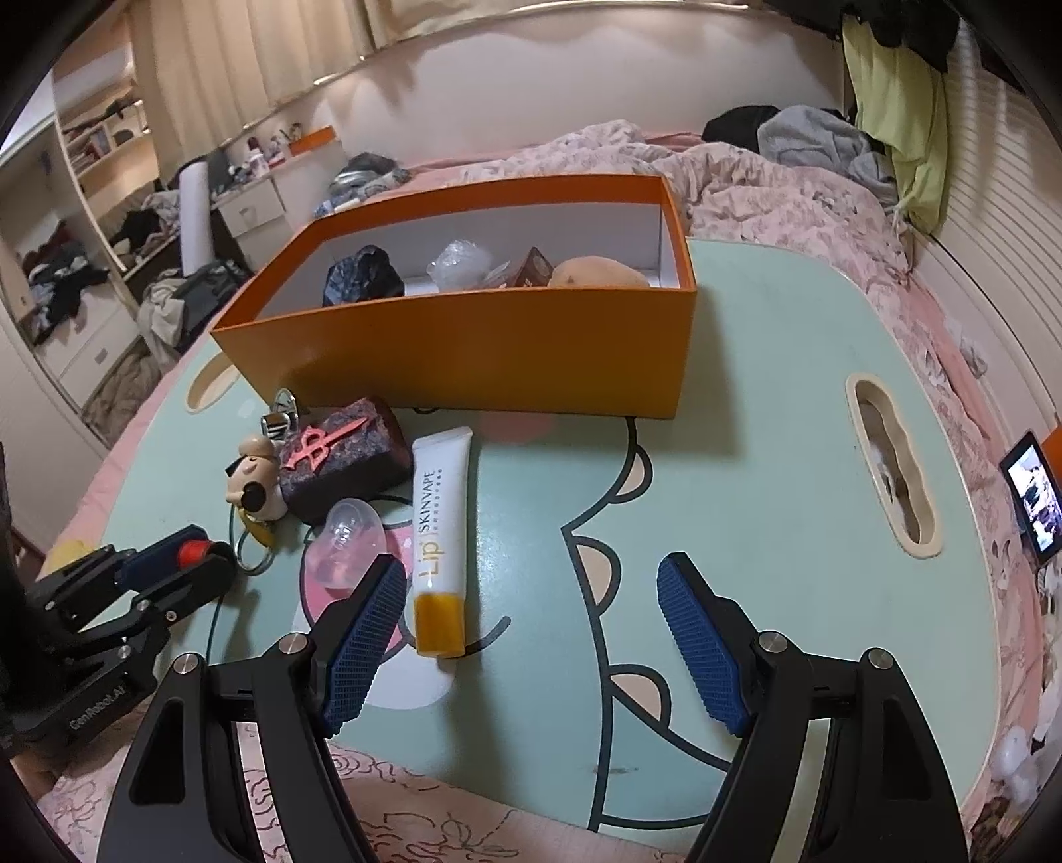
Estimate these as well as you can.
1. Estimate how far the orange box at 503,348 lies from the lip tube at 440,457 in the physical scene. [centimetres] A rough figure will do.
5 cm
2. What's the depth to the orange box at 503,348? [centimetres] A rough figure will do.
15 cm
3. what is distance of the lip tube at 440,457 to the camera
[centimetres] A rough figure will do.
16 cm
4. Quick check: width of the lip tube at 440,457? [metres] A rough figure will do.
0.02 m
